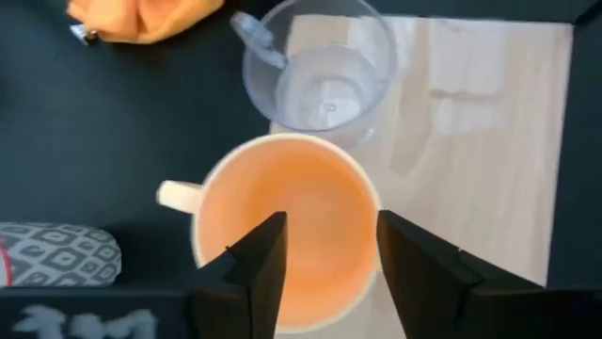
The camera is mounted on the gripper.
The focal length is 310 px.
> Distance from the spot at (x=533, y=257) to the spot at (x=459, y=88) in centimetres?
12.3 cm
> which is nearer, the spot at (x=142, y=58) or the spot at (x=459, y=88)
The spot at (x=459, y=88)
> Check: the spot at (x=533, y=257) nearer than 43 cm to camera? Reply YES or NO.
YES
